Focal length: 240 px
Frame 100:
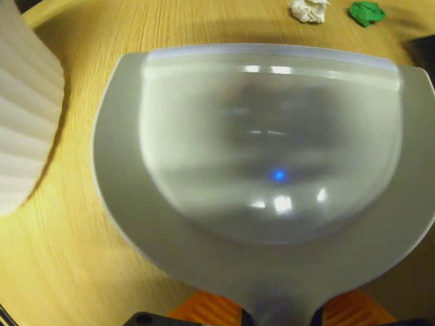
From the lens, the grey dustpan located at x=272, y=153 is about 0.15 m away.
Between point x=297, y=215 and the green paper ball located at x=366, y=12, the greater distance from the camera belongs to the green paper ball located at x=366, y=12.
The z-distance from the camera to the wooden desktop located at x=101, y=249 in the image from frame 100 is 0.16 m.
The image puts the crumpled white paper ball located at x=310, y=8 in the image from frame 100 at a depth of 0.17 m.
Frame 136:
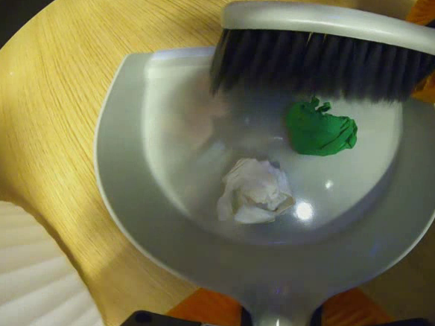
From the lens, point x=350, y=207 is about 0.14 m away.
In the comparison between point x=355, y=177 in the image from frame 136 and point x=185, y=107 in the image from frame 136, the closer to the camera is point x=355, y=177 in the image from frame 136.
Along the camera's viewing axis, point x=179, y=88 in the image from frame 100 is 0.16 m out.
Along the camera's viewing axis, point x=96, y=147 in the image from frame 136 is 0.13 m out.
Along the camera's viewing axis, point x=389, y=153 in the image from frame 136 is 0.13 m out.
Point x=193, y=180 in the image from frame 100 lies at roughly 0.15 m from the camera.
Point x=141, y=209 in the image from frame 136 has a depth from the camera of 0.14 m.
